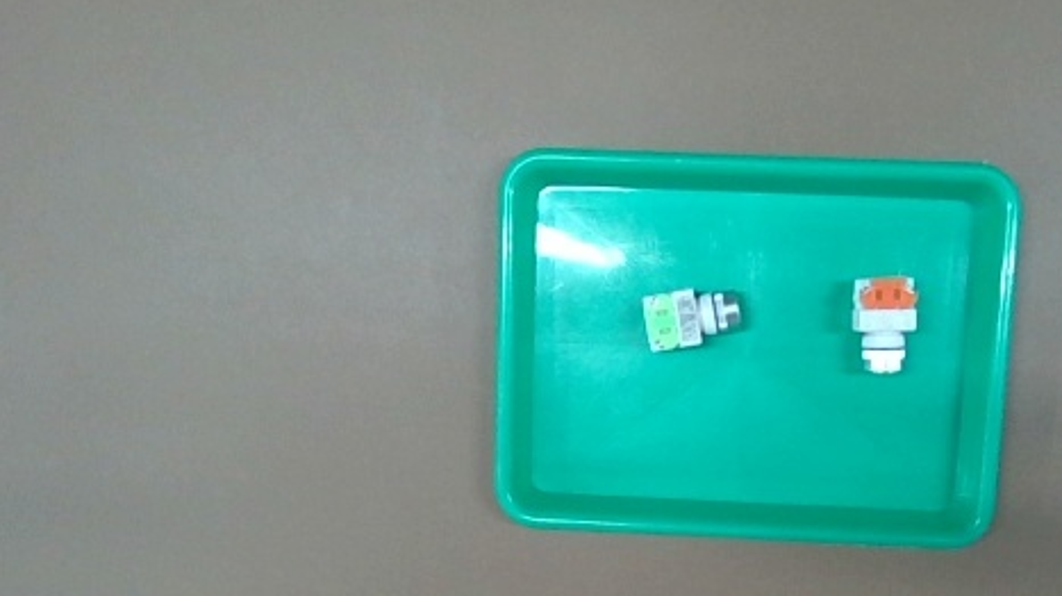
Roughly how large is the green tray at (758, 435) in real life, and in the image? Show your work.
Physical size: about 33.4 cm
Opposite edges: (501, 334), (1005, 358)
Apparent size = sqrt((1005 - 501)^2 + (358 - 334)^2) = 505 px
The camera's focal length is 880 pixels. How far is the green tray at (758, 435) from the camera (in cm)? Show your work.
Distance = focal length * physical size / apparent size = 880 * 33.4 / 505 = 58.2 cm
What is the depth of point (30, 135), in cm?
60.5
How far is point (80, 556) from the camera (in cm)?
64.4
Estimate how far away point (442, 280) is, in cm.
60.7
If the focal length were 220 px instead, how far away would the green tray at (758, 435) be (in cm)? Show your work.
Distance = focal length * physical size / apparent size = 220 * 33.4 / 505 = 14.6 cm
